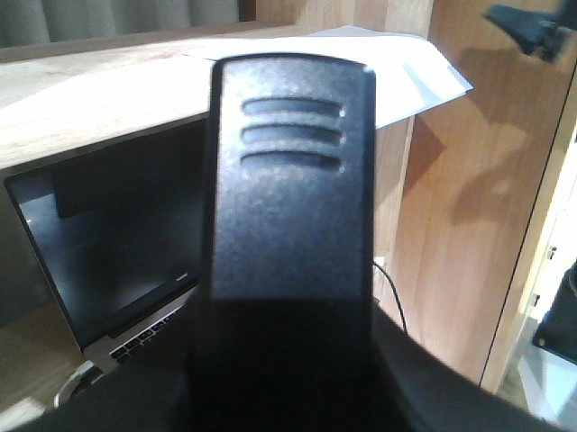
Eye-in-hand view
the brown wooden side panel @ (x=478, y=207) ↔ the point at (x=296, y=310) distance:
0.78 m.
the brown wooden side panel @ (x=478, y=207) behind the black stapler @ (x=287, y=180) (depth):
0.70 m.
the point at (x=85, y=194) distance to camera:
0.53 m.
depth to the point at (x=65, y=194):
0.51 m.
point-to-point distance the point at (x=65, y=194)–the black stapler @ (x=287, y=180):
0.49 m.
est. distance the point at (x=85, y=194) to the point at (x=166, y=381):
0.51 m.
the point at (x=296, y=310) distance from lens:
0.08 m.
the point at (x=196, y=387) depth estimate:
0.08 m.
